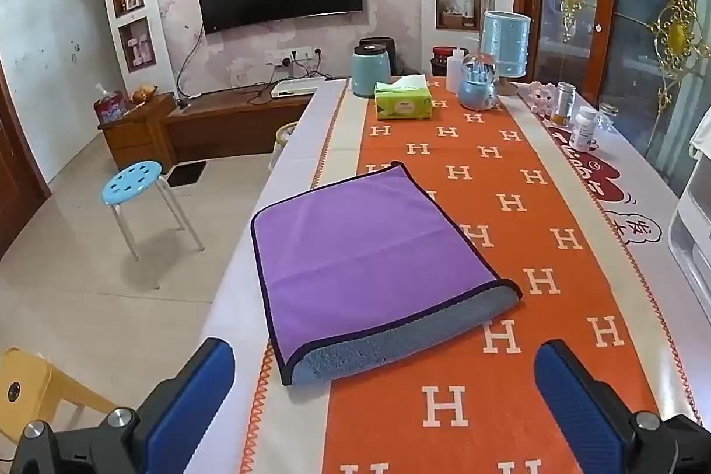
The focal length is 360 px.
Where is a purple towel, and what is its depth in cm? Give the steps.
Pixel: (365, 260)
Edge pixels: (263, 304), (468, 238)
Size in the image = √((468 − 263)² + (304 − 238)²) = 215 px
Real size ≈ 30.0 cm
Depth = focal length × real size ÷ size in the image = 360 × 30.0 ÷ 215 = 50.2 cm
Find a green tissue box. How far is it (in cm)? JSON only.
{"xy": [403, 100], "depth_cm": 80.3}
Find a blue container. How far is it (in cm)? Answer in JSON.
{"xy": [505, 44], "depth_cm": 86.0}
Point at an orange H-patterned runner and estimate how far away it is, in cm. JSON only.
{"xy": [500, 312], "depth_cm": 41.2}
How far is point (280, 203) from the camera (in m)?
0.590
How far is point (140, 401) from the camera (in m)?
1.053
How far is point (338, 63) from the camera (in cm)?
224.5
